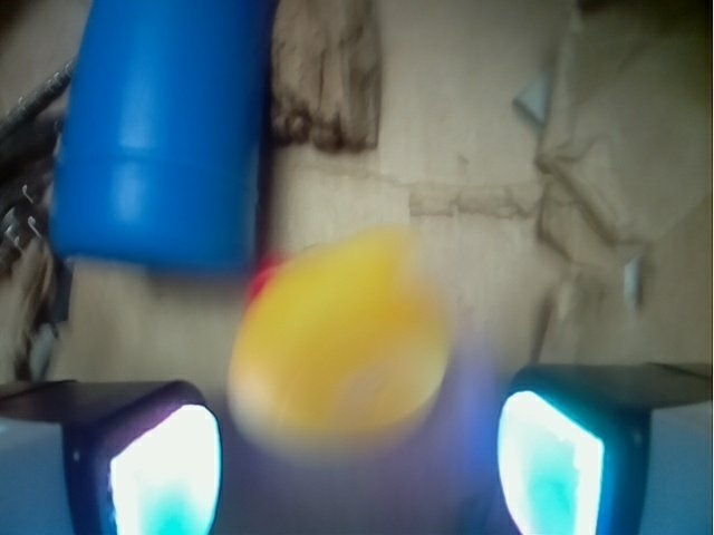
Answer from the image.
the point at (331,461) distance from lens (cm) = 6.5
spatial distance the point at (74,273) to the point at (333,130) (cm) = 6.5
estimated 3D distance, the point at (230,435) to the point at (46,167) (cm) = 7.4
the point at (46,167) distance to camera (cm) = 8.1
